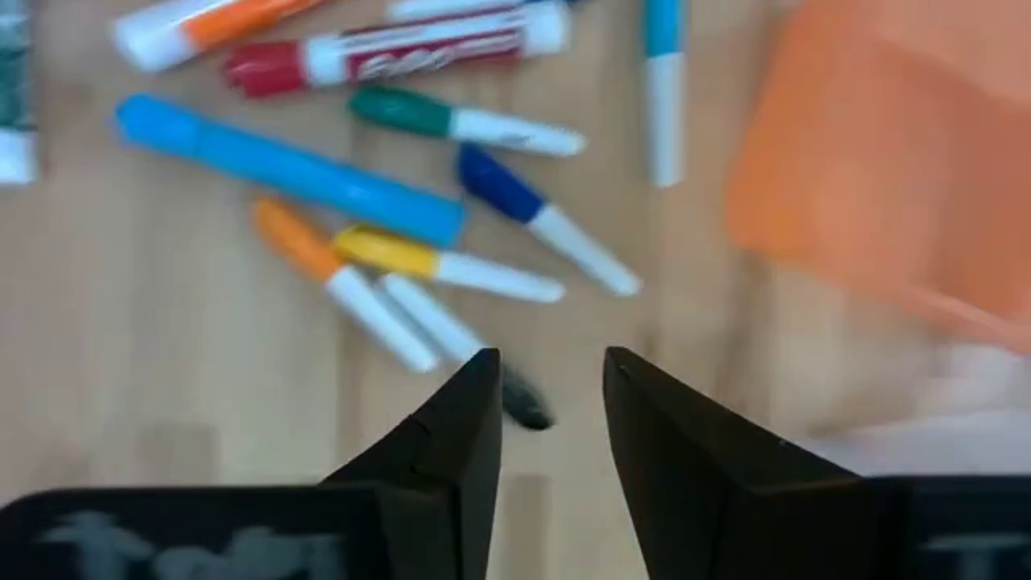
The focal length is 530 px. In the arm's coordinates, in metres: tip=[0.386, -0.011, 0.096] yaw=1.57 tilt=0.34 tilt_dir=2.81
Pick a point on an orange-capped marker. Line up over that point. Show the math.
Orange-capped marker: pixel (292, 236)
Where the gripper would land: (510, 325)
Offset right in the image ≈ -0.080 m
Offset up in the image ≈ 0.034 m
Image right, in the arm's axes = (cos(yaw), sin(yaw)) = (cos(1.57), sin(1.57)) = (0.001, 1.000)
Image up, in the arm's axes = (-sin(yaw), cos(yaw)) = (-1.000, 0.001)
Move = offset right * image right + offset up * image up = -0.080 * (0.001, 1.000) + 0.034 * (-1.000, 0.001) = (-0.034, -0.080) m
New position = tip + move = (0.386, -0.011) + (-0.034, -0.080) = (0.352, -0.091) m
Distance to move = sqrt((-0.034)^2 + (-0.080)^2) = 0.087 m
Already lined up (within 0.02 m)? 0.087 >= 0.02, so no
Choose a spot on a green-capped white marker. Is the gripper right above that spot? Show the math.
Green-capped white marker: pixel (409, 111)
Where the gripper would land: (510, 325)
Offset right in the image ≈ -0.039 m
Offset up in the image ≈ 0.079 m
Image right, in the arm's axes = (cos(yaw), sin(yaw)) = (cos(1.57), sin(1.57)) = (0.001, 1.000)
Image up, in the arm's axes = (-sin(yaw), cos(yaw)) = (-1.000, 0.001)
Move = offset right * image right + offset up * image up = -0.039 * (0.001, 1.000) + 0.079 * (-1.000, 0.001) = (-0.079, -0.039) m
New position = tip + move = (0.386, -0.011) + (-0.079, -0.039) = (0.307, -0.050) m
Distance to move = sqrt((-0.079)^2 + (-0.039)^2) = 0.088 m
Lined up (within 0.02 m)? 0.088 >= 0.02, so no
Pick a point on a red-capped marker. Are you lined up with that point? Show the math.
Red-capped marker: pixel (521, 31)
Where the gripper would land: (510, 325)
Offset right in the image ≈ 0.001 m
Offset up in the image ≈ 0.108 m
Image right, in the arm's axes = (cos(yaw), sin(yaw)) = (cos(1.57), sin(1.57)) = (0.001, 1.000)
Image up, in the arm's axes = (-sin(yaw), cos(yaw)) = (-1.000, 0.001)
Move = offset right * image right + offset up * image up = 0.001 * (0.001, 1.000) + 0.108 * (-1.000, 0.001) = (-0.108, 0.001) m
New position = tip + move = (0.386, -0.011) + (-0.108, 0.001) = (0.278, -0.010) m
Distance to move = sqrt((-0.108)^2 + 0.001^2) = 0.108 m
Lined up (within 0.02 m)? 0.108 >= 0.02, so no
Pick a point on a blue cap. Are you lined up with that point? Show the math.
Blue cap: pixel (158, 123)
Where the gripper would land: (510, 325)
Offset right in the image ≈ -0.120 m
Offset up in the image ≈ 0.070 m
Image right, in the arm's axes = (cos(yaw), sin(yaw)) = (cos(1.57), sin(1.57)) = (0.001, 1.000)
Image up, in the arm's axes = (-sin(yaw), cos(yaw)) = (-1.000, 0.001)
Move = offset right * image right + offset up * image up = -0.120 * (0.001, 1.000) + 0.070 * (-1.000, 0.001) = (-0.070, -0.120) m
New position = tip + move = (0.386, -0.011) + (-0.070, -0.120) = (0.316, -0.131) m
Distance to move = sqrt((-0.070)^2 + (-0.120)^2) = 0.139 m
Lined up (within 0.02 m)? 0.139 >= 0.02, so no
